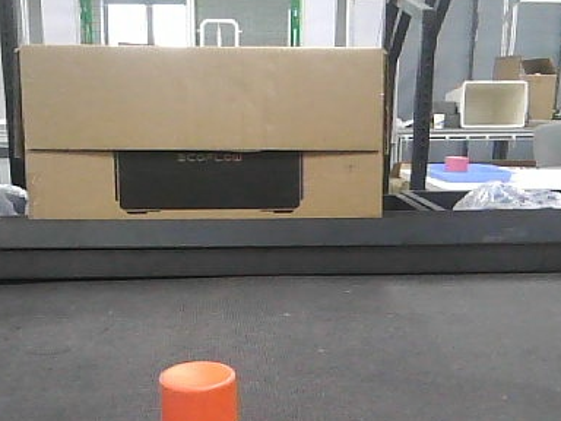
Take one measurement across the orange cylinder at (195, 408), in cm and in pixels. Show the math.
Physical size ≈ 4.6 cm
Edge pixels: (160, 410), (239, 407)
Size in pixels = √((239 − 160)² + (410 − 407)²) = 79 px
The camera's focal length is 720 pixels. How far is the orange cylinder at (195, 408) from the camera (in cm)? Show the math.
Depth = focal length × physical size / size in pixels = 720 × 4.6 / 79 = 41.9 cm
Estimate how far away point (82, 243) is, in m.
0.882
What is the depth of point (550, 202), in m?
1.536
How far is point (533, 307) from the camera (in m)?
0.795
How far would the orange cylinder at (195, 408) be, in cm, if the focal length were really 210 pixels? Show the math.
Depth = focal length × physical size / size in pixels = 210 × 4.6 / 79 = 12.2 cm
